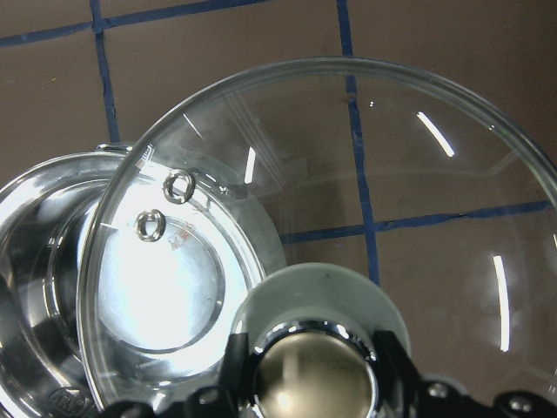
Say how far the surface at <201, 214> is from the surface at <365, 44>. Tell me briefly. Straight-line distance, the surface at <201, 214> to the surface at <365, 44>: 10.0in.
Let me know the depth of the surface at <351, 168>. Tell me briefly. The surface at <351, 168> lies at roughly 15.8in from the camera.
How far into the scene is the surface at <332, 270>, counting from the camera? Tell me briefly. In this image, the depth of the surface at <332, 270> is roughly 6.2in.
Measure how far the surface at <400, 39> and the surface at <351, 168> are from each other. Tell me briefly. As the crow flies, the surface at <400, 39> to the surface at <351, 168> is 5.2in.
